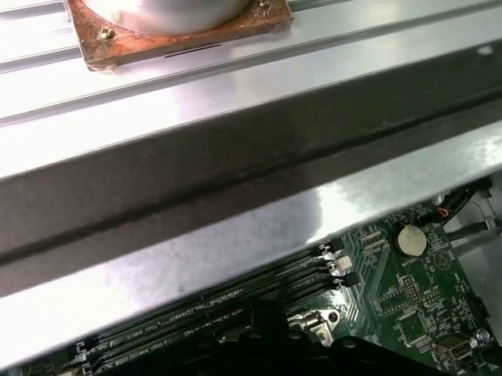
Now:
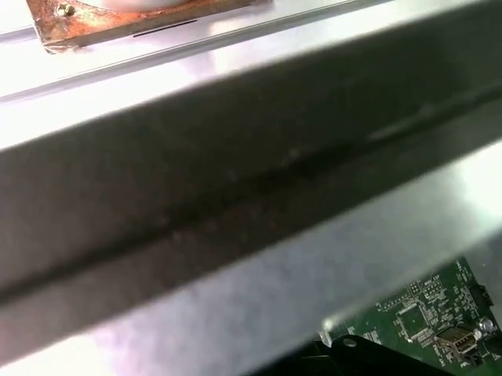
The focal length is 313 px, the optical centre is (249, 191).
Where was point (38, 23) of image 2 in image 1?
[83, 44]
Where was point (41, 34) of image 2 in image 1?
[85, 54]
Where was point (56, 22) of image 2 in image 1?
[98, 43]
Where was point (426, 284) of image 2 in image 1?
[425, 293]
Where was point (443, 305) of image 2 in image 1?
[441, 314]
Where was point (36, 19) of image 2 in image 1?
[81, 40]
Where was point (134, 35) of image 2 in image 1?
[165, 56]
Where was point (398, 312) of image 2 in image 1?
[397, 318]
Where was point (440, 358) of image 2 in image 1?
[437, 364]
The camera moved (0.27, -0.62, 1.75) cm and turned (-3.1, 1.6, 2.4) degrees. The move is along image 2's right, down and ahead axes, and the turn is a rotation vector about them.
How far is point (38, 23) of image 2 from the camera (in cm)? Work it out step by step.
Same point in image 1: (83, 44)
Lens distortion: small
Without the rotation = (83, 44) rotated by (3.1, -1.6, -2.4) degrees = (60, 28)
Shift in x = 60 - 38 = 22 px
Pixels from centre = 60 - 249 = -189 px
Depth = (focal length × move right - pixels from centre × move ahead) / shift = (313 × 0.27 - (-189) × 1.75) / 22 = (84.51 - (-330.75)) / 22 = 415.26 / 22 = 18.9 cm
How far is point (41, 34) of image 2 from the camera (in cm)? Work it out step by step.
Same point in image 1: (85, 54)
Lens distortion: small
Without the rotation = (85, 54) rotated by (3.1, -1.6, -2.4) degrees = (63, 39)
Shift in x = 63 - 41 = 22 px
Pixels from centre = 63 - 249 = -186 px
Depth = (focal length × move right - pixels from centre × move ahead) / shift = (313 × 0.27 - (-186) × 1.75) / 22 = (84.51 - (-325.5)) / 22 = 410.01 / 22 = 18.6 cm
